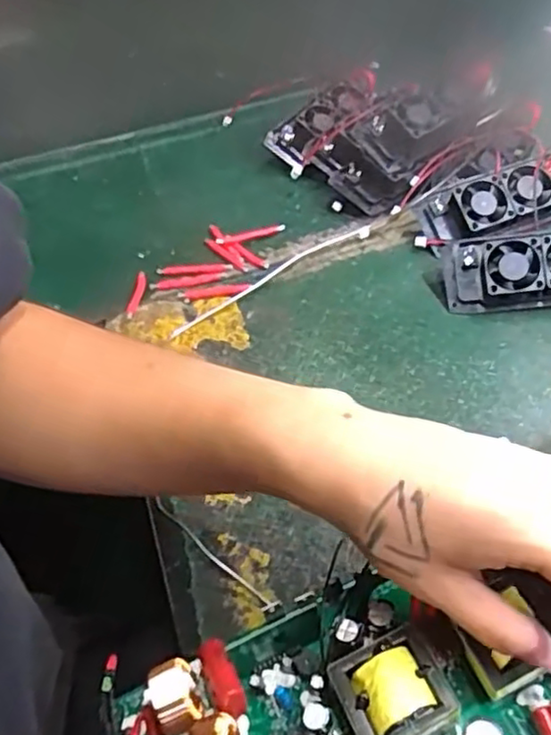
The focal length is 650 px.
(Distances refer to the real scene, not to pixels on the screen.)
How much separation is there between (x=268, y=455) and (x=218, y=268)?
29.9 centimetres

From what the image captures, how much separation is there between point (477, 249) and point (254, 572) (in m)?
0.275

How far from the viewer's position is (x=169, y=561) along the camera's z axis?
376 mm

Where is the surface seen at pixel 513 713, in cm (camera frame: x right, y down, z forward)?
(11.1, 16.1, 28.0)

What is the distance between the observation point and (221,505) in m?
0.396

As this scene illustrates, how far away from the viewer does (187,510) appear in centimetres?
39.7

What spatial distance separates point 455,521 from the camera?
23.5 cm

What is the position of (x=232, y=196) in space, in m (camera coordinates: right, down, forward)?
(-0.031, -0.156, 0.631)

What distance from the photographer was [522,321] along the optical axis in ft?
1.485

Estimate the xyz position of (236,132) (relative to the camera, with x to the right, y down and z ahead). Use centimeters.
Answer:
(-3.1, -24.5, 72.1)

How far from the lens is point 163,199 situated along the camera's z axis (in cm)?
63.9

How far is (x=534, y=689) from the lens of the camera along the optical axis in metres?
0.283

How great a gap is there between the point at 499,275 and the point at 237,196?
0.279m

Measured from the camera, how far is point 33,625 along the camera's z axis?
328 millimetres

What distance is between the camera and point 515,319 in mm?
454

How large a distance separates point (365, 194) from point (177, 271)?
17.1 centimetres

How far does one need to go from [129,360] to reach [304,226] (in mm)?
292

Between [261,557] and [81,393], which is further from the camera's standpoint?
[261,557]

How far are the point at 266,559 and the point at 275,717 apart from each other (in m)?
0.084
